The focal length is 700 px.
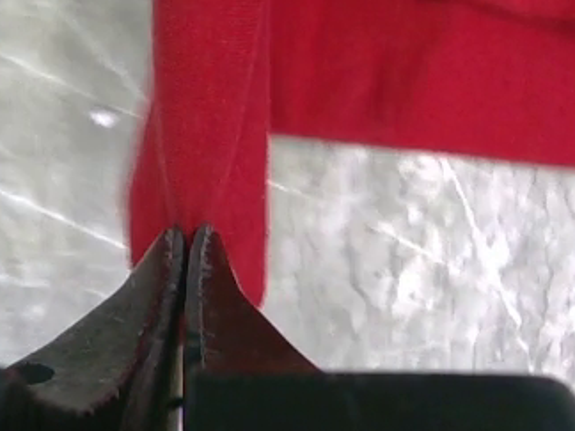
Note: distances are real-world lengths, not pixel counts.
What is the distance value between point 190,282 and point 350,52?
17.3 cm

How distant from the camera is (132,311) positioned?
0.098 metres

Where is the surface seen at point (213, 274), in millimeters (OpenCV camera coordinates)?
(-12, 10, 116)

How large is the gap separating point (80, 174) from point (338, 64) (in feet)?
0.359

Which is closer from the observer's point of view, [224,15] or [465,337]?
[224,15]

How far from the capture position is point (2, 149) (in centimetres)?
26.1

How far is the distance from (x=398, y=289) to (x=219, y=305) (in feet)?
0.735

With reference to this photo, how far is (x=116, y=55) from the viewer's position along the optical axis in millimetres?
256

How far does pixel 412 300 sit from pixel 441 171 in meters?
0.061

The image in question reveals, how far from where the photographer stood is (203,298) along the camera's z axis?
10.3 centimetres

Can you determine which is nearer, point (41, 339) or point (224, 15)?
point (224, 15)

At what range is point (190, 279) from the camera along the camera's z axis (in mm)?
115

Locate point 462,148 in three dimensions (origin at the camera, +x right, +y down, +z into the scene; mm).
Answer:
(71, -28, 293)

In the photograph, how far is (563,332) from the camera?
1.120 feet

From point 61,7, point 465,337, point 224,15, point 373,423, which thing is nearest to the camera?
point 373,423

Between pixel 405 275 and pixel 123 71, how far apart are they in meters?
0.150

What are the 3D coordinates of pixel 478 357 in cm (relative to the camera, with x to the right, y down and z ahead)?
(8.7, 6.5, 33.8)

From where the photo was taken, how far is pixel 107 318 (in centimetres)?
9.5

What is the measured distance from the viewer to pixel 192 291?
0.354 ft

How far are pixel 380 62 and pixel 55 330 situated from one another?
17.5cm

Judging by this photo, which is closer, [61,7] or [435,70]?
[61,7]

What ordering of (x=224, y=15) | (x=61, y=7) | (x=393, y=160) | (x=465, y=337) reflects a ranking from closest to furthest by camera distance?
(x=224, y=15) → (x=61, y=7) → (x=393, y=160) → (x=465, y=337)

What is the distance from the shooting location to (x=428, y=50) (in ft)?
0.878
